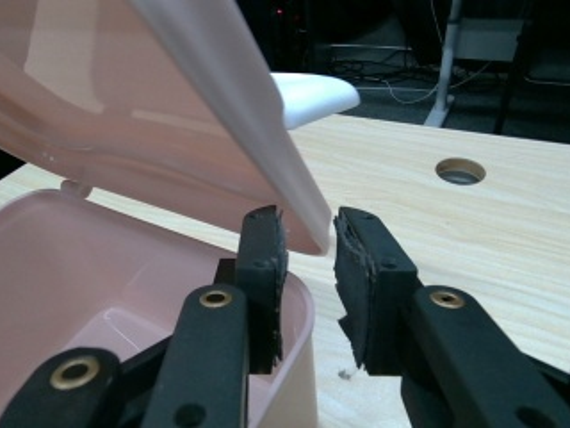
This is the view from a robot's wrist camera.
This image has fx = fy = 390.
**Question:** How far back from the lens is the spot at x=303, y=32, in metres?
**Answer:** The camera sees the spot at x=303, y=32 at a depth of 1.73 m.

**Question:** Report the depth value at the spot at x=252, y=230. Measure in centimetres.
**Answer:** Looking through the camera, the spot at x=252, y=230 is about 9 cm away.

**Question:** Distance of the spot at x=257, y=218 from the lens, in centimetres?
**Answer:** The estimated depth of the spot at x=257, y=218 from the camera is 10 cm.

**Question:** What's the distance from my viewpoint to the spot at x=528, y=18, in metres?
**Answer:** Seen from the camera, the spot at x=528, y=18 lies at a depth of 1.04 m.

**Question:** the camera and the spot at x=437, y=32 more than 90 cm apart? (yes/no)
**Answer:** Yes

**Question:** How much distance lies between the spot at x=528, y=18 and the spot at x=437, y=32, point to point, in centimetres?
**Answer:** The 3D distance between the spot at x=528, y=18 and the spot at x=437, y=32 comes to 80 cm.

